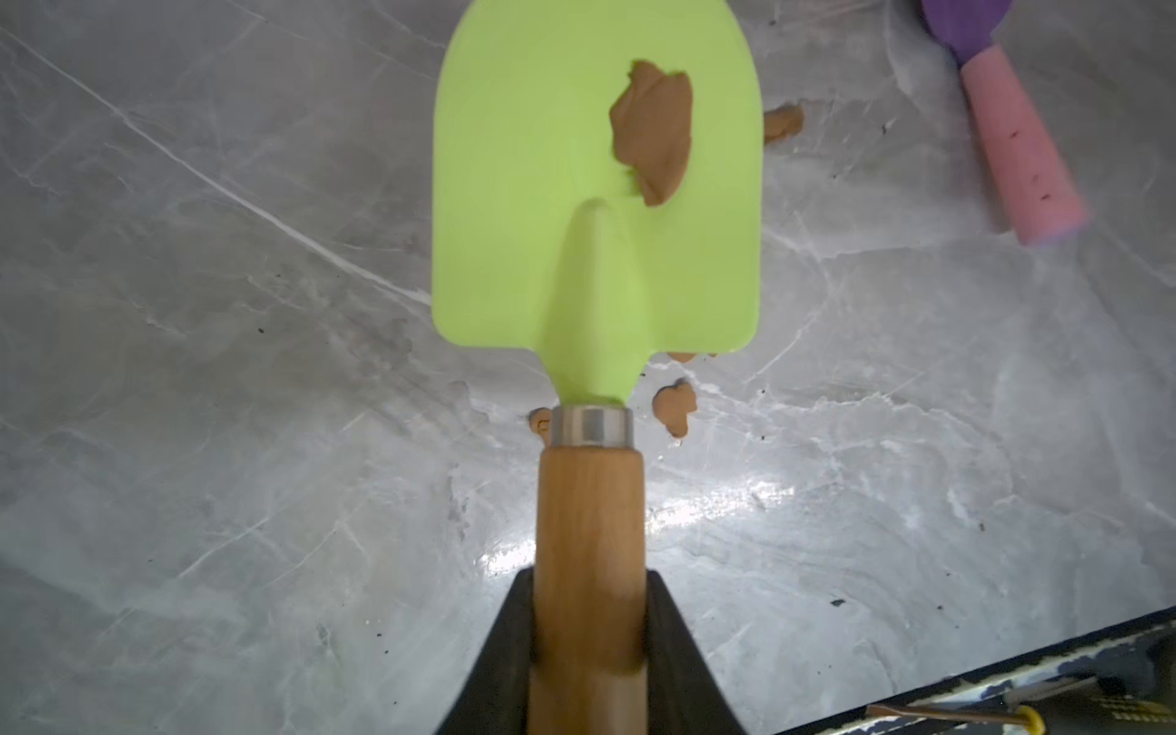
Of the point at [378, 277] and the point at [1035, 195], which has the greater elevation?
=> the point at [1035, 195]
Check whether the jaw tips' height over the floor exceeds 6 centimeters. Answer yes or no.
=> yes
